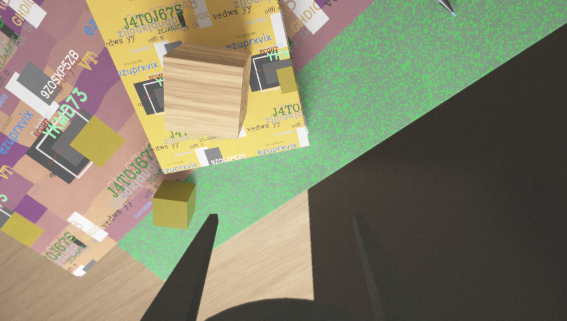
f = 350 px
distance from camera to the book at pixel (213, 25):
10.4 inches
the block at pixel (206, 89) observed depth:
9.2 inches
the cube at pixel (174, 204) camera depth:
13.2 inches
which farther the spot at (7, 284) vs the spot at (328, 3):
the spot at (7, 284)
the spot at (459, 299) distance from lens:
21.1 inches
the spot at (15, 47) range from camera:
11.9 inches
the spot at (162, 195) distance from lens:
13.3 inches
